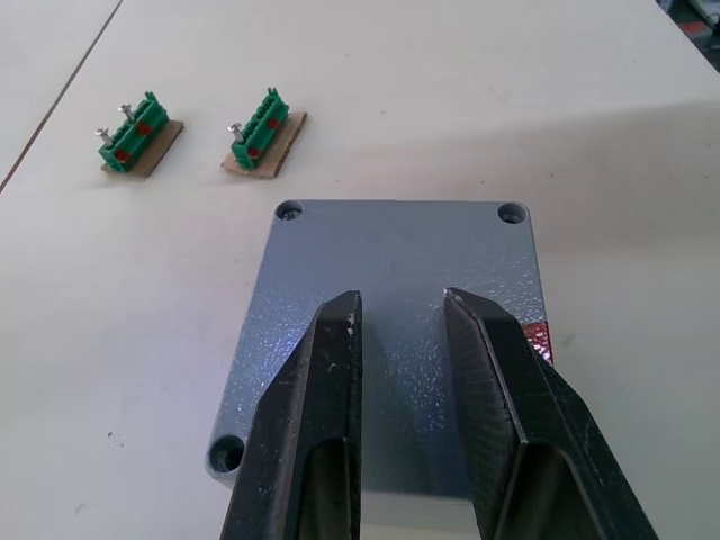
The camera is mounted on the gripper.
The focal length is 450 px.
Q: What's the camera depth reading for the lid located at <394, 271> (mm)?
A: 113 millimeters
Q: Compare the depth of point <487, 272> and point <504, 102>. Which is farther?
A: Point <504, 102>
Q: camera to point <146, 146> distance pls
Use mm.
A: 243 millimeters
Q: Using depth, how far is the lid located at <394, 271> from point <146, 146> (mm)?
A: 195 millimeters
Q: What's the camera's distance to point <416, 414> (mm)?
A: 90 millimeters
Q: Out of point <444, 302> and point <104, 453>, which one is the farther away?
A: Point <104, 453>
